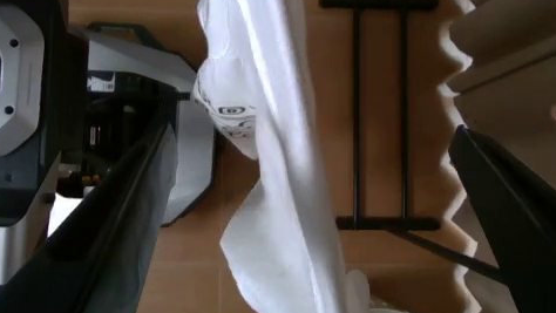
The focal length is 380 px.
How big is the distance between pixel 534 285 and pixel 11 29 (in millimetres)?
432

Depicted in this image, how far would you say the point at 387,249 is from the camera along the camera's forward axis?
1.170 m

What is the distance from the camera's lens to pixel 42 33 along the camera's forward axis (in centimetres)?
36.5

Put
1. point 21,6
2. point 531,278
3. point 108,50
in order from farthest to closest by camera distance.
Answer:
point 108,50
point 21,6
point 531,278

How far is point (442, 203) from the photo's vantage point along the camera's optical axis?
3.934 feet

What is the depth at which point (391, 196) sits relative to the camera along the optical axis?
118.2 centimetres

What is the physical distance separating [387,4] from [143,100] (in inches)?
31.44

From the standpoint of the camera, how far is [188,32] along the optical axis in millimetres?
1233

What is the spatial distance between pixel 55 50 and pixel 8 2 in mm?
55

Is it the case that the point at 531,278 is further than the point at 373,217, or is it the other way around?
the point at 373,217

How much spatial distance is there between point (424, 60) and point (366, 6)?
25.1 cm

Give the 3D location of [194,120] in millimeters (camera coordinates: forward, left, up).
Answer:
(1061, 233, 101)

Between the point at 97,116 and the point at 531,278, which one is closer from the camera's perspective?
the point at 531,278

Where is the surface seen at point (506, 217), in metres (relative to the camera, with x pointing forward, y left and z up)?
(0.101, -0.062, -0.017)

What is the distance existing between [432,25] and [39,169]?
1.192 m

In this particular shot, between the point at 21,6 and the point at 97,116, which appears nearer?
the point at 21,6

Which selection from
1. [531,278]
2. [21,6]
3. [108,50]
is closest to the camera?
[531,278]

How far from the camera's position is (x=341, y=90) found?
1.192 meters

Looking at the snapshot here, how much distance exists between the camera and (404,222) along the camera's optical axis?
1.171 m

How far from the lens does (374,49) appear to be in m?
1.186

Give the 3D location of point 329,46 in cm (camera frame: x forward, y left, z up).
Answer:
(119.6, -16.1, 34.9)

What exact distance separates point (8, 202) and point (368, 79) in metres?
1.030

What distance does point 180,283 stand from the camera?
45.91 inches
